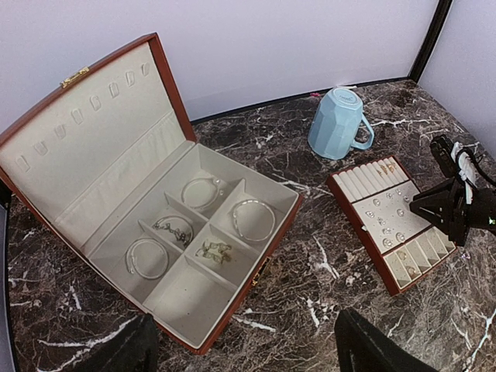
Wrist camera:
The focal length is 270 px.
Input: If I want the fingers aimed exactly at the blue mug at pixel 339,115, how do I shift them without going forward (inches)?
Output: Right 5.9 inches, up 1.2 inches
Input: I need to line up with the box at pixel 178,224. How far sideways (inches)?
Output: Left 3.7 inches
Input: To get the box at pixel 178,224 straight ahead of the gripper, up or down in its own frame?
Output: Down
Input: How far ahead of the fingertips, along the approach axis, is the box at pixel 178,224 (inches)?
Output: 9.9 inches
